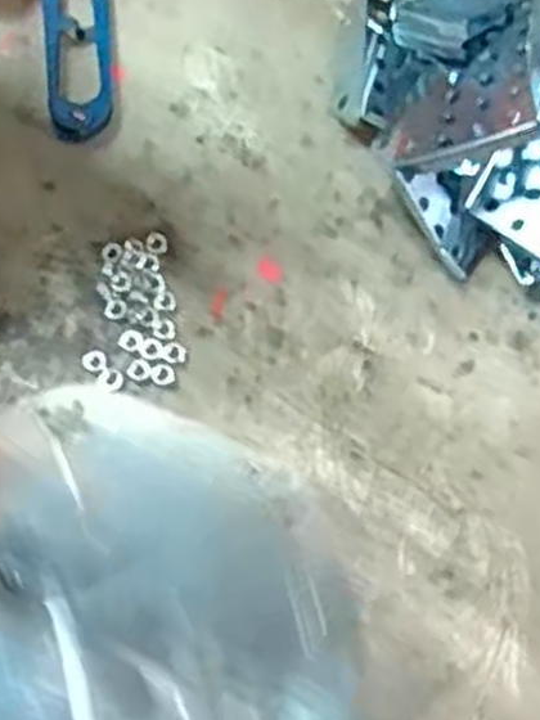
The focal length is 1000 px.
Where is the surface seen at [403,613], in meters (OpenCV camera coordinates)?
(0.038, 0.073, 0.301)

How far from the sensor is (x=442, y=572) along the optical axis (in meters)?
0.305

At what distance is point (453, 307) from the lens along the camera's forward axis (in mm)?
331

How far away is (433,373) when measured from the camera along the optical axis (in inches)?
12.74

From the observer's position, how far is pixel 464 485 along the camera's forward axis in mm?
313

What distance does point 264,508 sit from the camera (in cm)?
30.7

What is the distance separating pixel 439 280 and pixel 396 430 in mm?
53

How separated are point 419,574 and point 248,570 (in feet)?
0.165

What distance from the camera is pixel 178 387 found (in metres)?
0.316

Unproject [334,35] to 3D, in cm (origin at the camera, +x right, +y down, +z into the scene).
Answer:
(2.4, -11.9, 35.8)

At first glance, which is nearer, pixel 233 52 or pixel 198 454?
pixel 198 454

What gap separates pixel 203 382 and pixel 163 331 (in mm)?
21

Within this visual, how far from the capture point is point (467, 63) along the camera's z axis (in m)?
0.319

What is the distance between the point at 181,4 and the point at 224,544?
0.196 meters

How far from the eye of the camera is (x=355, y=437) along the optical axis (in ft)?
1.036

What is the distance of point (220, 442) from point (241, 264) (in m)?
0.060

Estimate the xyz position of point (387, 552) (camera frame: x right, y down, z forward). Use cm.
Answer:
(3.5, 5.6, 30.6)

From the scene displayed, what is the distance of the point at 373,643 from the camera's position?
0.975ft

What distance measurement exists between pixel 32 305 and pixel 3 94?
3.24 inches

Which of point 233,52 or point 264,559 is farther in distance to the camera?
point 233,52

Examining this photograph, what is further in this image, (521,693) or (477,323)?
(477,323)
